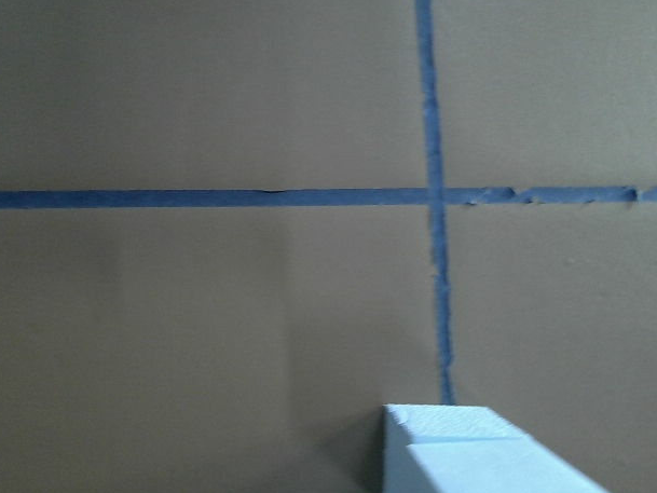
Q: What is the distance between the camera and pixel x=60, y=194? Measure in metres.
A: Roughly 0.281 metres.
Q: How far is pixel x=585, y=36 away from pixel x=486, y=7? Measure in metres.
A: Roughly 0.065 metres.
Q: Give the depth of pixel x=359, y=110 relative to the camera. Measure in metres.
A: Roughly 0.295 metres.
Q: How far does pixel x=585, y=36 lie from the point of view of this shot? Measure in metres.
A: Roughly 0.307 metres.
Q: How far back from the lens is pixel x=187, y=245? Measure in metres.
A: Roughly 0.285 metres.
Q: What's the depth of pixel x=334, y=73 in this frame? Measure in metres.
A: Roughly 0.294 metres.
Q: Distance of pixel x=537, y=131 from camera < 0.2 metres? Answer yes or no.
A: No.
